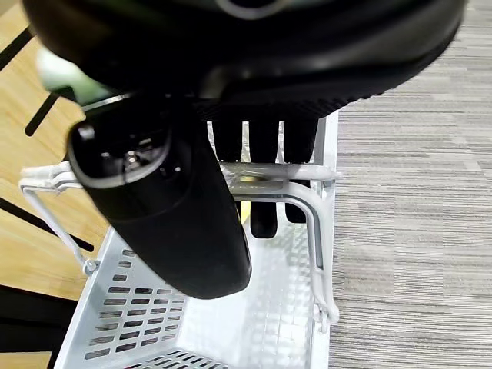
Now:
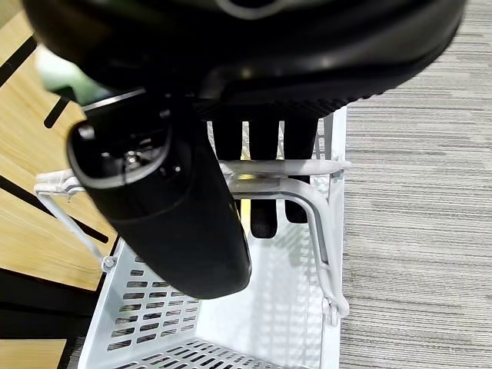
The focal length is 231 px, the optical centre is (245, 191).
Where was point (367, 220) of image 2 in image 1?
[355, 222]
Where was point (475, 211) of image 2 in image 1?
[458, 211]
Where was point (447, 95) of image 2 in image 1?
[428, 99]
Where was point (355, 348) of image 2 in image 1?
[346, 351]
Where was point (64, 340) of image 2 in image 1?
[50, 353]
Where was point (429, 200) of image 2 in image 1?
[414, 201]
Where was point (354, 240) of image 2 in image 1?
[342, 242]
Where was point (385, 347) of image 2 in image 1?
[375, 348]
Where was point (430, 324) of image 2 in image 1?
[419, 324]
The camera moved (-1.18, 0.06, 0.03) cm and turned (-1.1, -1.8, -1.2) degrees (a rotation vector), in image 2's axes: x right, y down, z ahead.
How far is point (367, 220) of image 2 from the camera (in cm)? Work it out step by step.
Same point in image 1: (355, 222)
Lens distortion: small
Corrected for the turn = (355, 222) rotated by (1.1, 1.8, 1.2) degrees = (363, 220)
Parallax in x = 363 − 367 = -4 px, too small to triangulate
Estimated depth ≈ 64.1 cm
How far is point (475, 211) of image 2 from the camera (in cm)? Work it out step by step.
Same point in image 1: (458, 211)
Lens distortion: small
Corrected for the turn = (458, 211) rotated by (1.1, 1.8, 1.2) degrees = (471, 212)
Parallax in x = 471 − 475 = -4 px, too small to triangulate
Estimated depth ≈ 62.2 cm
